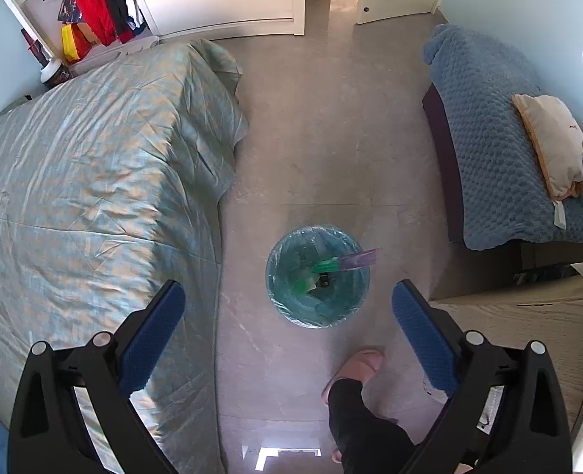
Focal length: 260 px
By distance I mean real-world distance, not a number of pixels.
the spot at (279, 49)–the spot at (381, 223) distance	92.8 cm.
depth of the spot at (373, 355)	75.6 cm.
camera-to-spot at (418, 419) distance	73.6 cm.
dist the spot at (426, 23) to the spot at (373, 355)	195.6 cm.
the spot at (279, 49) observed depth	100.1 cm.
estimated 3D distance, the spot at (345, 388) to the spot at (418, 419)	42.2 cm.
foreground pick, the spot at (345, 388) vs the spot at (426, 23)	The spot at (345, 388).
